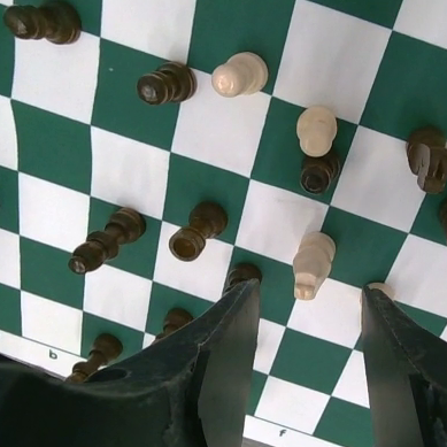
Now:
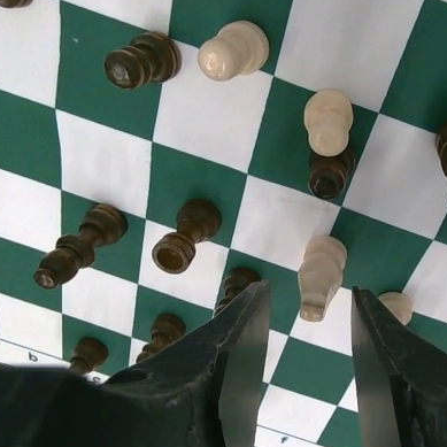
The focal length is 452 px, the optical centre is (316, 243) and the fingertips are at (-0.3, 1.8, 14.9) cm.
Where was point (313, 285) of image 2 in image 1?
[305, 268]
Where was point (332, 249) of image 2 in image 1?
[322, 242]
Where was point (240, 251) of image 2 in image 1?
[243, 247]
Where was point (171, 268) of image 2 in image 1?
[185, 256]
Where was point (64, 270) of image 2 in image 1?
[94, 260]
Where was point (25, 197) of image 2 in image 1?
[59, 203]
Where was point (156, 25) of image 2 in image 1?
[177, 56]
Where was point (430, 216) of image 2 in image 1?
[405, 212]
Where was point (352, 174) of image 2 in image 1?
[337, 176]
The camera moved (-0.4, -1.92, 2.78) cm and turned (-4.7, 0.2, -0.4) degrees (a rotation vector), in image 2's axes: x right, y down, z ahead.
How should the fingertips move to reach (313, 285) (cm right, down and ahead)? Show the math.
In image 1: (305, 268)
Lens distortion: small
Without the rotation = (305, 268) rotated by (4.7, -0.2, 0.4) degrees = (303, 231)
Parallax in y = 231 - 285 = -54 px
Pixels from centre = 231 - 243 = -12 px
Depth = (focal length · move down - pixels from centre · move ahead) / parallax = (452 · (-1.92) - (-12) · 2.78) / (-54) = (-867.84 - (-33.36)) / (-54) = -834.48 / (-54) = 15.5 cm
Right of the camera = (x - centre x) · depth / focal length = (313 - 316) · 15.5 / 452 = -0.1 cm
Down from the camera = (y - centre y) · depth / focal length = (285 - 243) · 15.5 / 452 = 1.4 cm
Offset = (right, down, depth) - fingertips = (-0.1, 1.4, 15.5) - (-0.3, 1.8, 14.9) = (0.2, -0.4, 0.6) cm
Would the fingertips close on that exact spot? maybe
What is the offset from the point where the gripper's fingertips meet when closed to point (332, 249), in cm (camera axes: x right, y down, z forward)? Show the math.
In image 1: (322, 242)
Lens distortion: small
Without the rotation = (322, 242) rotated by (4.7, -0.2, 0.4) degrees = (321, 205)
Parallax in y = 205 - 249 = -44 px
Pixels from centre = 205 - 243 = -38 px
Depth = (focal length · move down - pixels from centre · move ahead) / parallax = (452 · (-1.92) - (-38) · 2.78) / (-44) = (-867.84 - (-105.64)) / (-44) = -762.2 / (-44) = 17.3 cm
Right of the camera = (x - centre x) · depth / focal length = (332 - 316) · 17.3 / 452 = 0.6 cm
Down from the camera = (y - centre y) · depth / focal length = (249 - 243) · 17.3 / 452 = 0.2 cm
Offset = (right, down, depth) - fingertips = (0.6, 0.2, 17.3) - (-0.3, 1.8, 14.9) = (0.9, -1.6, 2.4) cm
Would the fingertips close on that exact spot? no
